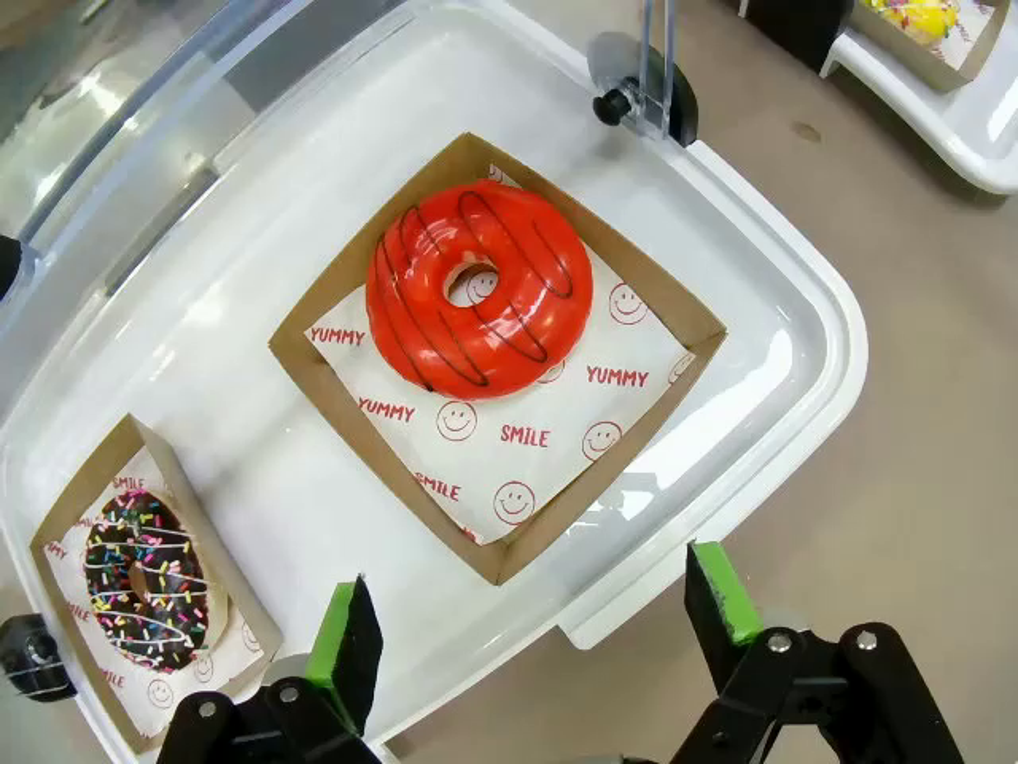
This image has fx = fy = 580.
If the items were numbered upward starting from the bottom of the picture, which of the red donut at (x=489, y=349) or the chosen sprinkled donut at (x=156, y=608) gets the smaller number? the chosen sprinkled donut
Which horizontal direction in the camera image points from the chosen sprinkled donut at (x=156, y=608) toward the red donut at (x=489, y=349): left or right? right
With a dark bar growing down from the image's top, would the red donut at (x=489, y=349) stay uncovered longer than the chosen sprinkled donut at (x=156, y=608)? no
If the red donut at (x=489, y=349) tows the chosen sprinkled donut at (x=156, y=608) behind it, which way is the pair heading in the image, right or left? right
